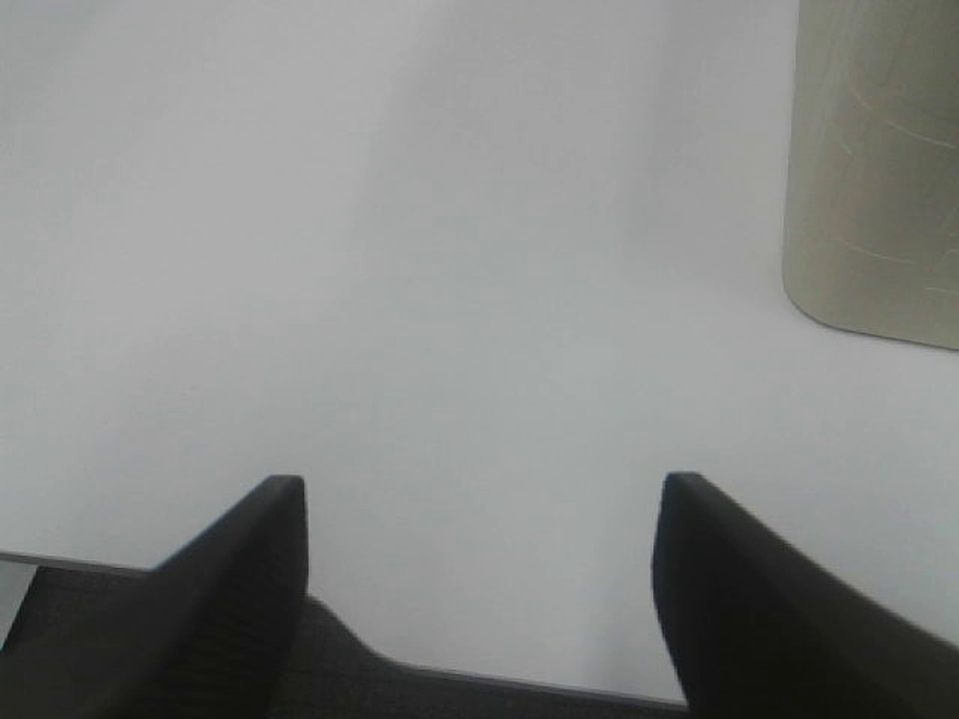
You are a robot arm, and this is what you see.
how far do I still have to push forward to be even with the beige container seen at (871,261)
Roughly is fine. About 222 mm.
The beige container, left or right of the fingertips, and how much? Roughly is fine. Right 179 mm.
